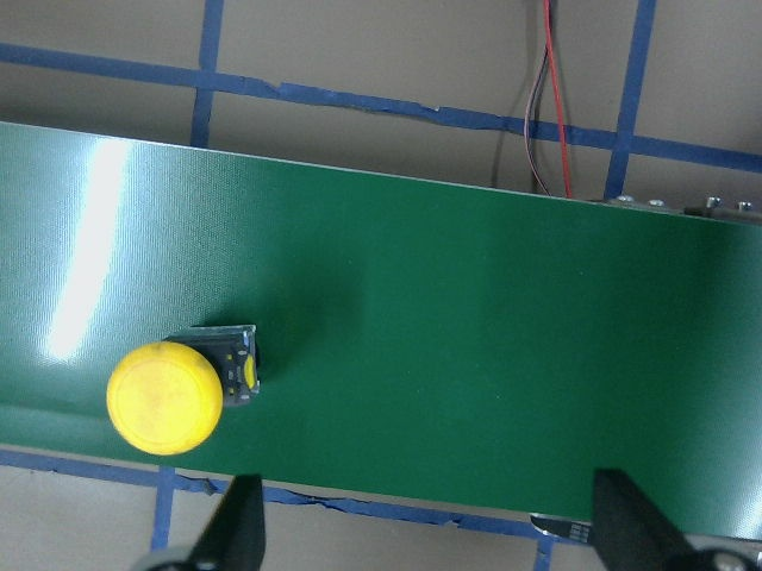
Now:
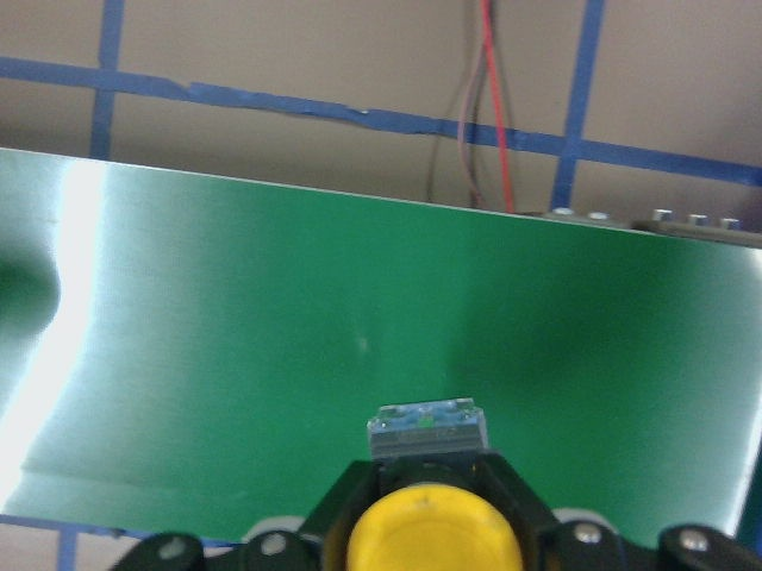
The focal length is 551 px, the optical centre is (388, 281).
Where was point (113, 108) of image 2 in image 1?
[211, 106]
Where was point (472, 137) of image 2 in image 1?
[533, 133]
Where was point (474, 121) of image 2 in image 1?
[535, 119]
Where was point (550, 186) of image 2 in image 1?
[604, 177]
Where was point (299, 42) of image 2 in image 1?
[379, 46]
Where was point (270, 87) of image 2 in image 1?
[353, 87]
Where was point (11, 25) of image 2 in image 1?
[121, 31]
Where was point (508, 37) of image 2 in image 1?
[568, 42]
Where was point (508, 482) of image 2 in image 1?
on the gripper
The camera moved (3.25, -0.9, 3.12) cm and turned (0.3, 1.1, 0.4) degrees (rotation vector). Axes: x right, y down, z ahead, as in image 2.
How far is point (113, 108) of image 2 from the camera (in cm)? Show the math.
Same point in image 1: (211, 106)
Lens distortion: small
With the camera's turn undone = (211, 106) rotated by (-0.3, -1.1, -0.4) degrees = (198, 109)
Disparity in x = 198 - 113 = 85 px
Pixels from centre = 198 - 388 = -190 px
Depth = (focal length * move right - pixels from centre * move ahead) / disparity = (551 * 3.25 - (-190) * 3.12) / 85 = (1790.75 - (-592.8)) / 85 = 2383.55 / 85 = 28.0 cm
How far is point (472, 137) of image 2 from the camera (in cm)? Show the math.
Same point in image 1: (533, 133)
Lens distortion: small
With the camera's turn undone = (533, 133) rotated by (-0.3, -1.1, -0.4) degrees = (521, 136)
Disparity in x = 521 - 472 = 49 px
Pixels from centre = 521 - 388 = 133 px
Depth = (focal length * move right - pixels from centre * move ahead) / disparity = (551 * 3.25 - 133 * 3.12) / 49 = (1790.75 - 414.96) / 49 = 1375.79 / 49 = 28.1 cm
